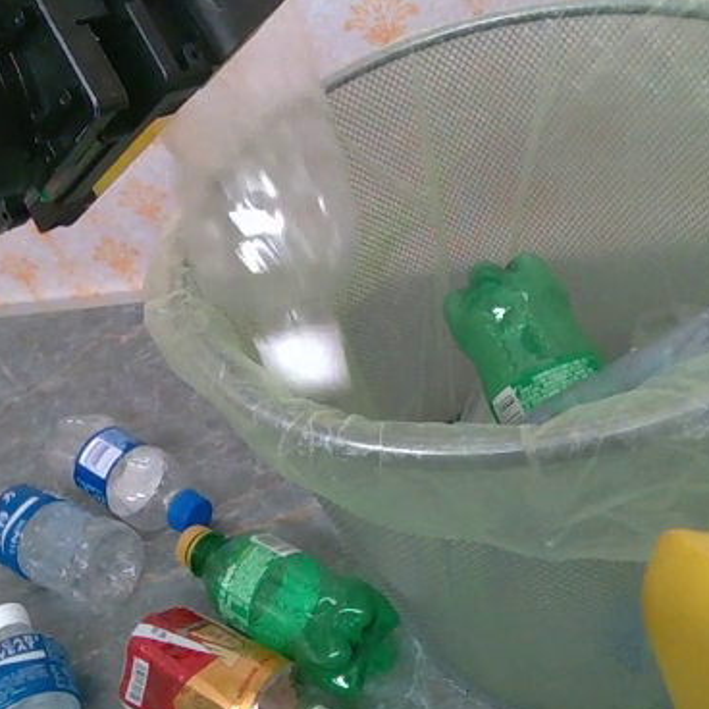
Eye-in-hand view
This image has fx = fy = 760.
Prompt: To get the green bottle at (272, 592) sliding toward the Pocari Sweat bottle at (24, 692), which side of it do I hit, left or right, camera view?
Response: right

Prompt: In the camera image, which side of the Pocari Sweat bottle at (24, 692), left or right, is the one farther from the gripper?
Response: left

